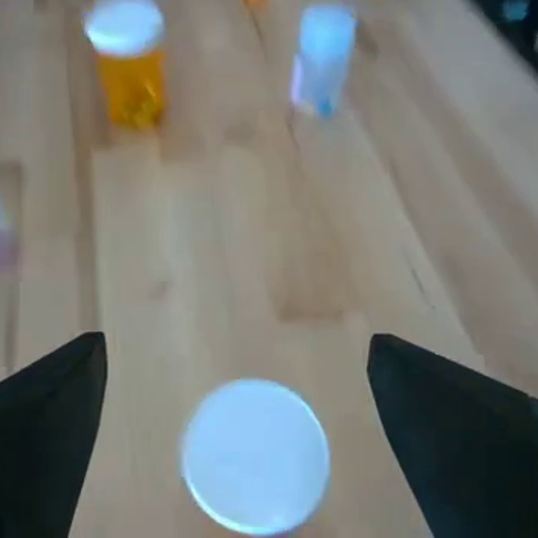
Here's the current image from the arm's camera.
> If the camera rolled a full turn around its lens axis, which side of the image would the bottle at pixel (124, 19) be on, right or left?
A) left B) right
A) left
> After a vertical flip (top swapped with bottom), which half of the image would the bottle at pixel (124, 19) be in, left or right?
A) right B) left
B) left
